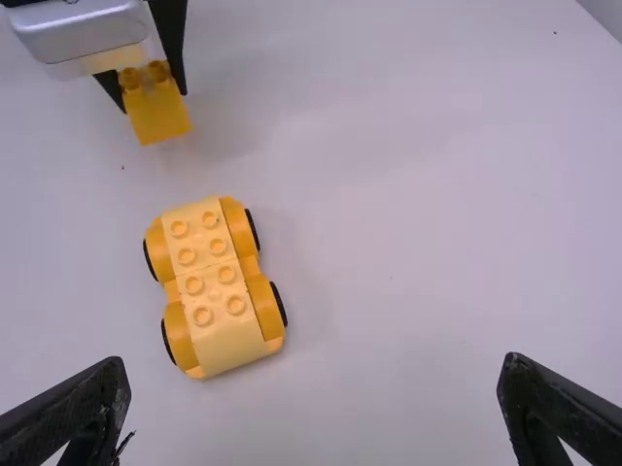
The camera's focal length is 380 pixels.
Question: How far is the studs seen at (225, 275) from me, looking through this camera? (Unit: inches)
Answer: 7.4 inches.

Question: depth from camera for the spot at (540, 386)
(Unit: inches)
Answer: 3.0 inches.

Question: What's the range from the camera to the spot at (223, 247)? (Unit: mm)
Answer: 194 millimetres.

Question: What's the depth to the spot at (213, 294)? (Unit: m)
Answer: 0.181 metres.

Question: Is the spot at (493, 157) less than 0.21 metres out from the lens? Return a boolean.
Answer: False

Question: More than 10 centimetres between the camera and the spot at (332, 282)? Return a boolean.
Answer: True

